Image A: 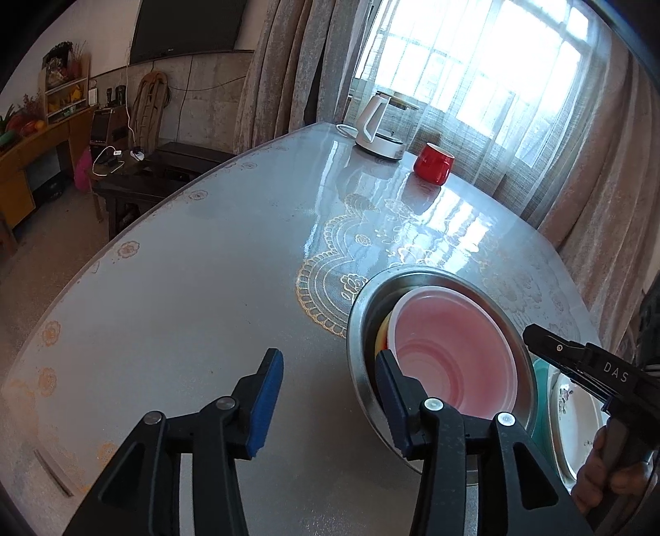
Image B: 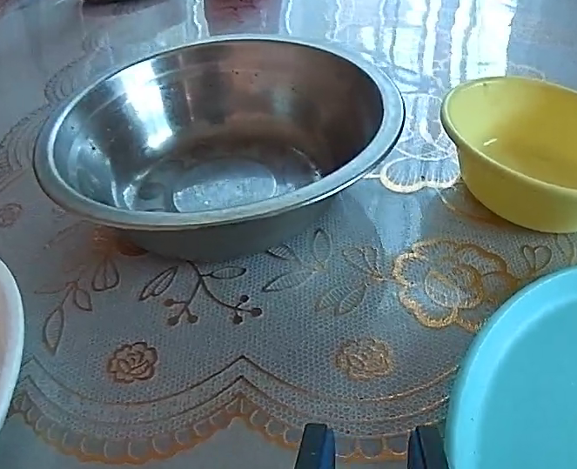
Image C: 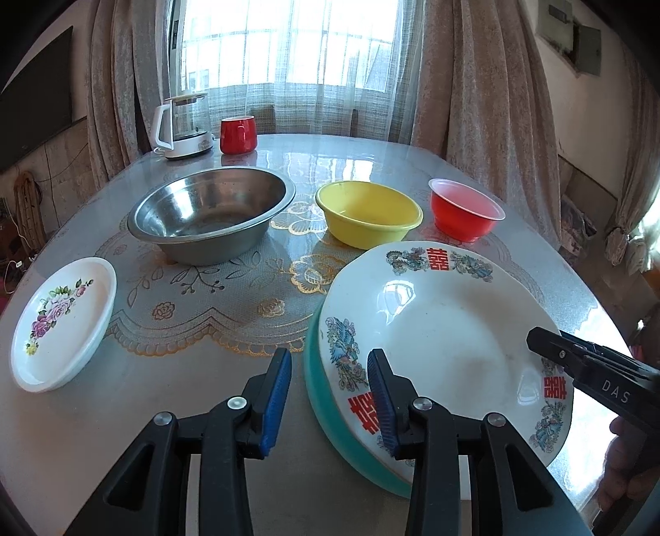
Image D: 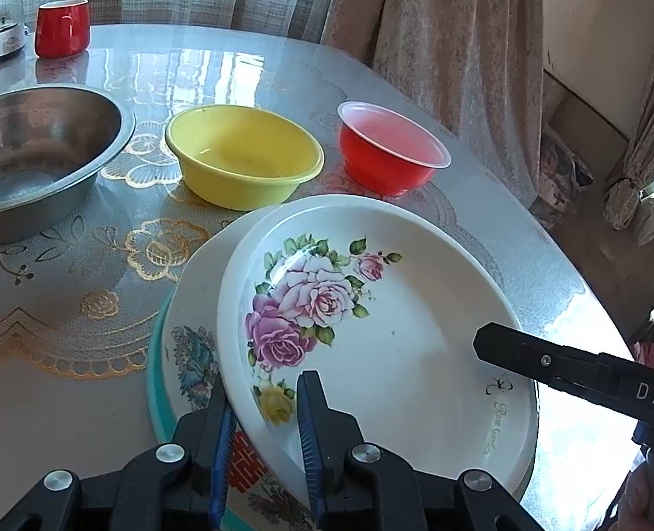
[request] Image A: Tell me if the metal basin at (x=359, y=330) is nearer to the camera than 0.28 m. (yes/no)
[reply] Yes
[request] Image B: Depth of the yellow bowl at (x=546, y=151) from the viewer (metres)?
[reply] 0.289 m
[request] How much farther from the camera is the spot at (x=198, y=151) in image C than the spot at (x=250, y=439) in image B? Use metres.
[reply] 0.313 m
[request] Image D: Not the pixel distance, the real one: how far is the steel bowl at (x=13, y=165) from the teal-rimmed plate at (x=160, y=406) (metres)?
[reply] 0.235 m
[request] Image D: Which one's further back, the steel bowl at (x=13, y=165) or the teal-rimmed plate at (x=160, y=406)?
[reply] The steel bowl
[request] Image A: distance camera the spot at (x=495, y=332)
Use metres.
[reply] 0.168 m
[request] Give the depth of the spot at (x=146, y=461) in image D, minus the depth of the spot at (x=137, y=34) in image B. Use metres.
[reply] -0.407 m
